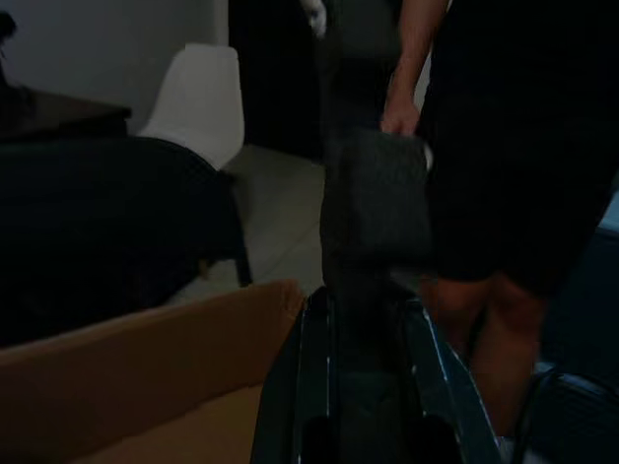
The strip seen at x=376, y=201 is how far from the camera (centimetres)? I'd say 9 centimetres.
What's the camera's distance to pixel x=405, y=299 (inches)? It's about 4 inches away.
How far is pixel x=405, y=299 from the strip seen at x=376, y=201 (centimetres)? Straight line: 2 centimetres.
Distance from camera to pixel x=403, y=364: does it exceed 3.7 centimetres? yes
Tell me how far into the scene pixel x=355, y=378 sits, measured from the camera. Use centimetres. Its depth is about 8 centimetres.
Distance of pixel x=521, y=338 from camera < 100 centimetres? yes
